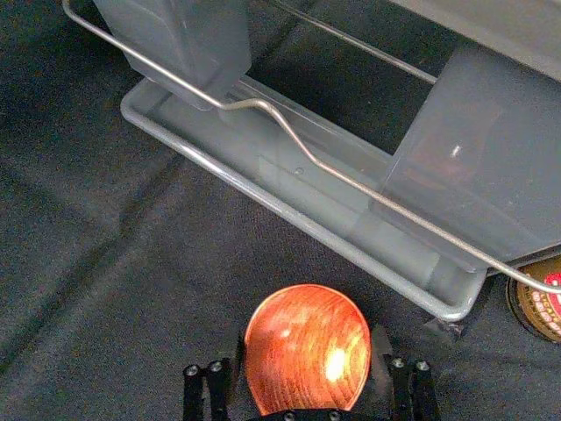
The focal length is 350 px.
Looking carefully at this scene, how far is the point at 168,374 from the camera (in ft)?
0.609

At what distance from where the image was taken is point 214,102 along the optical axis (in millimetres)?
139

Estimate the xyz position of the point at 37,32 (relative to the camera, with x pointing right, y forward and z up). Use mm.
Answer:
(-180, 254, 132)

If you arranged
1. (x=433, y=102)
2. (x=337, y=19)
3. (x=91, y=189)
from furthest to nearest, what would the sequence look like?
1. (x=337, y=19)
2. (x=91, y=189)
3. (x=433, y=102)

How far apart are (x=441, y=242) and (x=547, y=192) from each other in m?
0.060

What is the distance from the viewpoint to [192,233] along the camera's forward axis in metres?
0.207

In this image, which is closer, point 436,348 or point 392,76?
point 436,348

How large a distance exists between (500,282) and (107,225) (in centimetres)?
23.4

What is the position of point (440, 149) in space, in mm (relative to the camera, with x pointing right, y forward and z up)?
(48, 102, 18)

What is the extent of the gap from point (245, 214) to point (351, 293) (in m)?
0.077

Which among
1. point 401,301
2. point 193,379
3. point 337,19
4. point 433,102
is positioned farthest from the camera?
point 337,19

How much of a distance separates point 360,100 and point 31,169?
0.731ft

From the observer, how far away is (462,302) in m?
0.173

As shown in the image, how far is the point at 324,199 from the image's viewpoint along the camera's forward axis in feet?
0.676

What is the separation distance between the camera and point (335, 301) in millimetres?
171

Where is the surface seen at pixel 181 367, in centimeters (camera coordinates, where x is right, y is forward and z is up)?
(-5.4, 18.6, -8.5)

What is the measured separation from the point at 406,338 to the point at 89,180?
0.212 m

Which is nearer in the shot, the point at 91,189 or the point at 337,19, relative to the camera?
the point at 91,189

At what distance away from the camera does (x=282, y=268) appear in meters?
0.200

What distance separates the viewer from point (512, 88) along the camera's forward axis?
7.3cm

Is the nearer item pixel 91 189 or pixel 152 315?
pixel 152 315

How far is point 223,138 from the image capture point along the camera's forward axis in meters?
0.218

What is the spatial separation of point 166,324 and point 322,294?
90 millimetres
